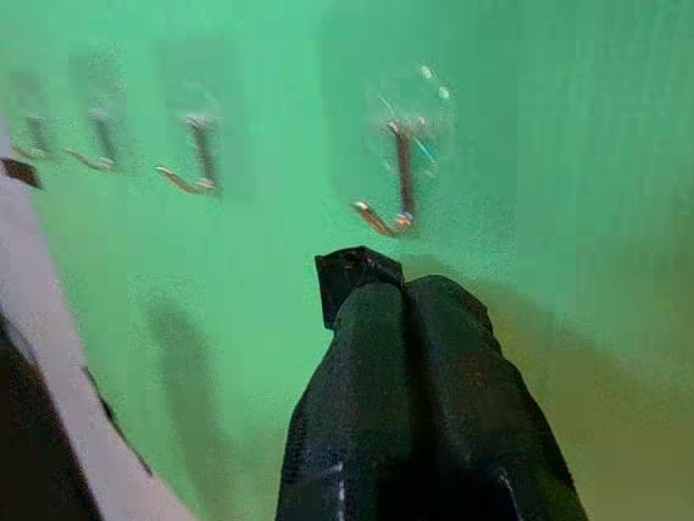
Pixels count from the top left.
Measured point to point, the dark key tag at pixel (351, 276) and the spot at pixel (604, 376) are 5 cm apart.
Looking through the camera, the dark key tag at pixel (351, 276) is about 11 cm away.
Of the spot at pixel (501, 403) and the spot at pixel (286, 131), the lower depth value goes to the spot at pixel (501, 403).
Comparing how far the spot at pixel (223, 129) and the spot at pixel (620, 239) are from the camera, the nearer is the spot at pixel (620, 239).
